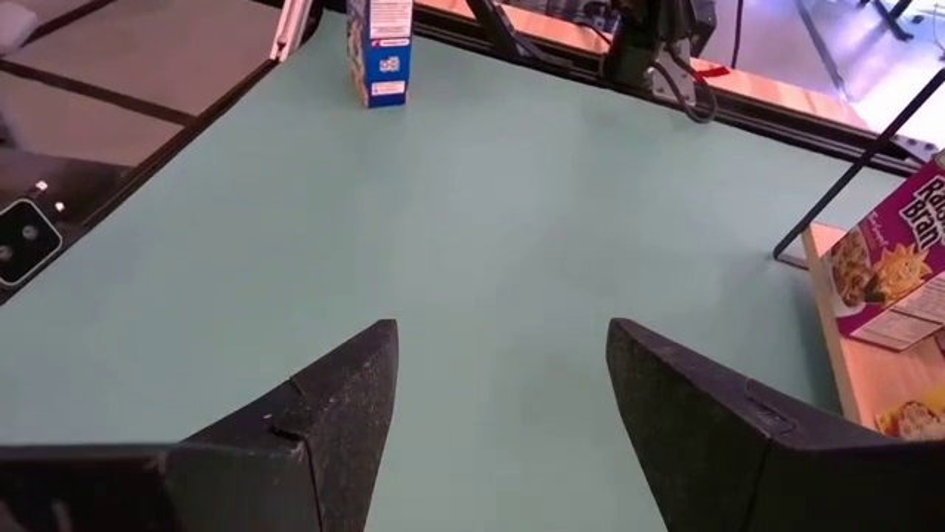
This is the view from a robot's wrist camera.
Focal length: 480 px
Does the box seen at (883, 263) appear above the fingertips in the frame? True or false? true
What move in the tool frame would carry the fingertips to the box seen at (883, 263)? right 255 millimetres / down 52 millimetres / forward 191 millimetres
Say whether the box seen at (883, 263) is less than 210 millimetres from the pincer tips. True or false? false
